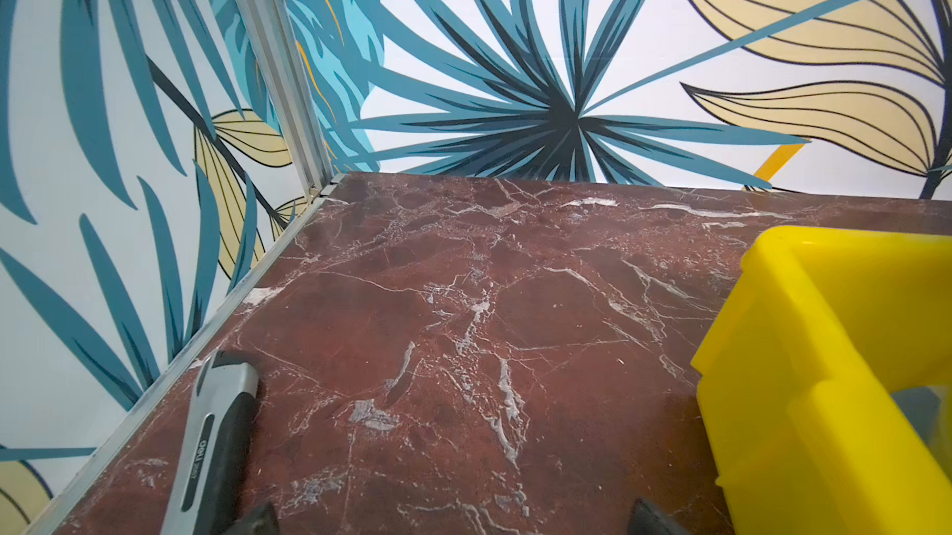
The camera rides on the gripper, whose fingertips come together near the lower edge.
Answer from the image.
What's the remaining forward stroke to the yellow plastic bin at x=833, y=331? Around 0.038 m
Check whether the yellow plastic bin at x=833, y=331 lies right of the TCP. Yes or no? Yes
